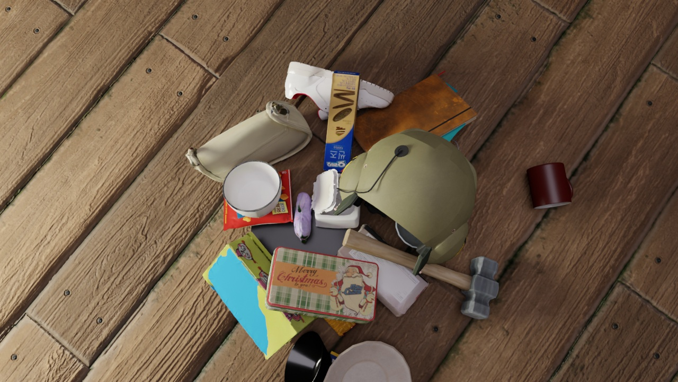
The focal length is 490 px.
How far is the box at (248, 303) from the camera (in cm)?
96.4
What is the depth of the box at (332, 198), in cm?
98.5
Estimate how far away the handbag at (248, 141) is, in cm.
100.1
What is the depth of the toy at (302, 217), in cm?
99.9
